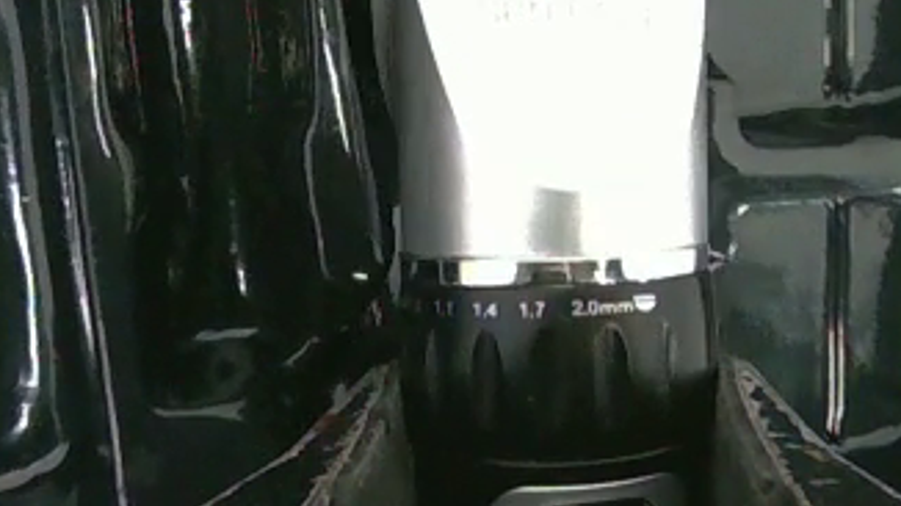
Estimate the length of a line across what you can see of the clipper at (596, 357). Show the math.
Physical span ≈ 3.7 cm
Edges: (404, 358), (714, 357)
Span in the image = √((714 - 404)² + (358 - 357)²) = 310 px
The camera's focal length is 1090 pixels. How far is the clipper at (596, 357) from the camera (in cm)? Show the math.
Distance = focal length × physical span / span in the image = 1090 × 3.7 / 310 = 13.0 cm
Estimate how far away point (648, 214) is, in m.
0.12
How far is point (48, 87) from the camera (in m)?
0.12
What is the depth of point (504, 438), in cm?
12.5
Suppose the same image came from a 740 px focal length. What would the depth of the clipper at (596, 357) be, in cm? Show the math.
Distance = focal length × physical span / span in the image = 740 × 3.7 / 310 = 8.8 cm
